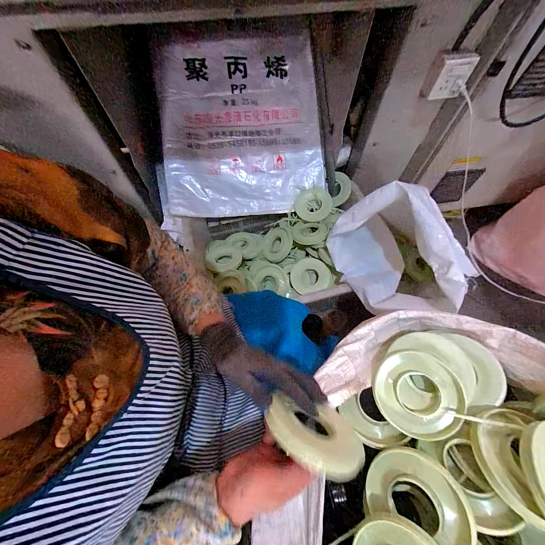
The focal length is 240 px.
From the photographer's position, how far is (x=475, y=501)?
13.08 inches

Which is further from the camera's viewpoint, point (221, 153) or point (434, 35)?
point (221, 153)

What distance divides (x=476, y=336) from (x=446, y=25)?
2.040 feet

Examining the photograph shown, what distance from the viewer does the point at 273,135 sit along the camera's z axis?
0.87 m

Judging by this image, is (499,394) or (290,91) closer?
(499,394)

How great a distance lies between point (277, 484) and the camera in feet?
0.89

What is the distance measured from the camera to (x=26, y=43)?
0.45m

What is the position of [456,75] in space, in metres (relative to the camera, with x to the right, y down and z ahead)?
(0.439, -0.471, 0.572)

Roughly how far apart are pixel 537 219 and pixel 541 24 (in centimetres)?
64.8

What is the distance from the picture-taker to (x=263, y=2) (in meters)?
0.42

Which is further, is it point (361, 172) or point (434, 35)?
point (361, 172)

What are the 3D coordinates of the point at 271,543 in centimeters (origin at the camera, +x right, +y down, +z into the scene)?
(-0.1, 37.6, 33.2)

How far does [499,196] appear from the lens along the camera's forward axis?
3.116ft

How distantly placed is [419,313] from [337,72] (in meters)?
0.83

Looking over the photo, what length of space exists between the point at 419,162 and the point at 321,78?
450 millimetres

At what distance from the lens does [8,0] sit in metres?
0.37

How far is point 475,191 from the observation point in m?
0.96

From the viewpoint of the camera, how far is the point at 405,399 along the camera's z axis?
15.95 inches

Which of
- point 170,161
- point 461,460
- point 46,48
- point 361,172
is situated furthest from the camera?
point 361,172

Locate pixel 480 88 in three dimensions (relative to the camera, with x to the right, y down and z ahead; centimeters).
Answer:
(53.2, -47.0, 61.1)

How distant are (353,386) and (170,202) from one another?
2.455 feet

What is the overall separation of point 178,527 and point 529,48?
1045 millimetres

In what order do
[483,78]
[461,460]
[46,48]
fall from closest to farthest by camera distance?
[461,460], [46,48], [483,78]
